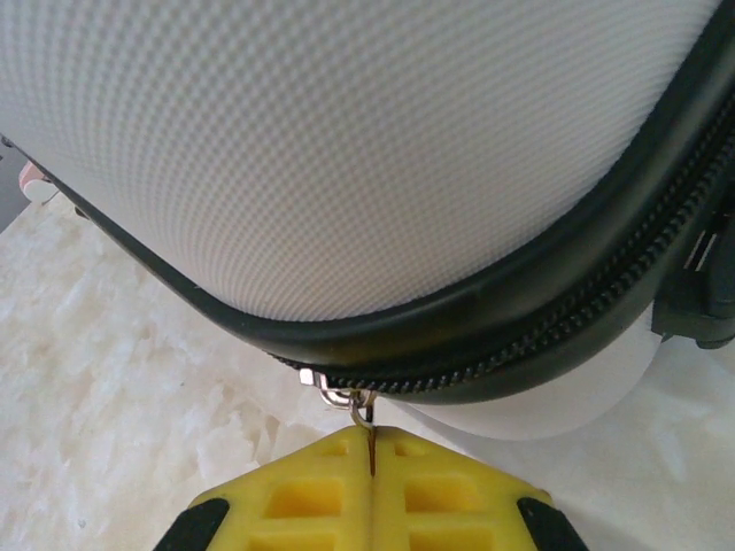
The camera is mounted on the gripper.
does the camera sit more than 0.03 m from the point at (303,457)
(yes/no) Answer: yes
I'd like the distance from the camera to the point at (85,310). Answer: 0.342 m
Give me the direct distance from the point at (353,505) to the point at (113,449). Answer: 0.243 m
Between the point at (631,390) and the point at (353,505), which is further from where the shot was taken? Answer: the point at (631,390)
